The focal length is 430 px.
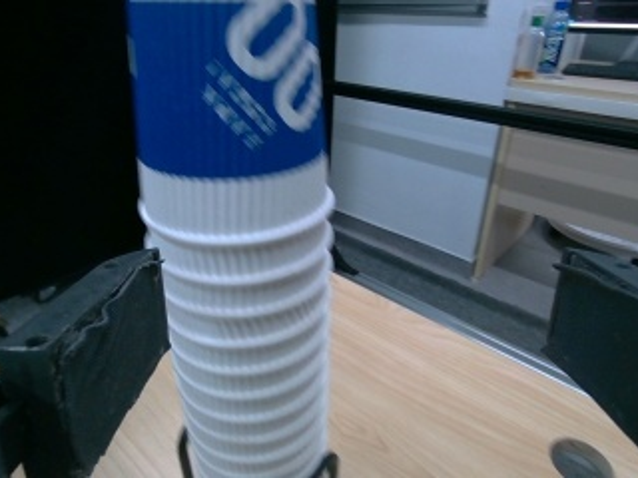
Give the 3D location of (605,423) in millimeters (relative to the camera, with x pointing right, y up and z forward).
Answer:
(275, -178, 414)

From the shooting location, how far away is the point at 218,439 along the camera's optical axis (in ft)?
0.627

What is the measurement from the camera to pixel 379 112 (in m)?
1.696

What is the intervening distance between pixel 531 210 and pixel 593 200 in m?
0.191

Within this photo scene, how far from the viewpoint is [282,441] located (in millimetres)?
194

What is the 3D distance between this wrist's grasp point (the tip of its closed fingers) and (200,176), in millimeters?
61

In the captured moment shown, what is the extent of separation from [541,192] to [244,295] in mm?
1497

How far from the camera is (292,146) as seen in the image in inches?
5.73

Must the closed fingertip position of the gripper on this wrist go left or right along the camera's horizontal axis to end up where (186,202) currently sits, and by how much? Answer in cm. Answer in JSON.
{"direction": "left", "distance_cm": 5.3}

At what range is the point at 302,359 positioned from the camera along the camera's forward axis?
0.181 m

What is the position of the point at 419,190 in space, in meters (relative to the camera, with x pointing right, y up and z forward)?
(0.399, 0.194, 1.720)

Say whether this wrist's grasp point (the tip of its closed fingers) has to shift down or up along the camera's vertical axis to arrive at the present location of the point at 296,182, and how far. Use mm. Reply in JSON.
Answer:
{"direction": "up", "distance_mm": 26}

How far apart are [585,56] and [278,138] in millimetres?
2114

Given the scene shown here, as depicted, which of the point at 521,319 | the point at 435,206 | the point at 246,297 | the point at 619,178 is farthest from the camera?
the point at 435,206

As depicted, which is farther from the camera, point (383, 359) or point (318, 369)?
point (383, 359)

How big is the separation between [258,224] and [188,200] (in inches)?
0.96

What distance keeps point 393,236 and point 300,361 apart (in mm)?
1748

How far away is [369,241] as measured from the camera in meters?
1.986

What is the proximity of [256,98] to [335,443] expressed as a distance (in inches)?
13.80

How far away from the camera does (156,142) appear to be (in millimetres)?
143

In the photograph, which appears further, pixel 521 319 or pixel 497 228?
pixel 497 228

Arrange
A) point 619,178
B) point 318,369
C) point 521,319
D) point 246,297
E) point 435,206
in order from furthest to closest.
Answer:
point 435,206 > point 521,319 > point 619,178 > point 318,369 > point 246,297

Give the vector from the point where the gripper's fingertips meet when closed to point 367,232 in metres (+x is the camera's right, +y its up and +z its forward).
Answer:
(0.215, 0.038, 1.874)

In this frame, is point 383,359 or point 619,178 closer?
point 383,359

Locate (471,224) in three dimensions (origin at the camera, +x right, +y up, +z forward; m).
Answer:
(0.572, 0.056, 1.625)

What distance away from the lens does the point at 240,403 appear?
17.9cm

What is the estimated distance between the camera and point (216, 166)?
139 millimetres
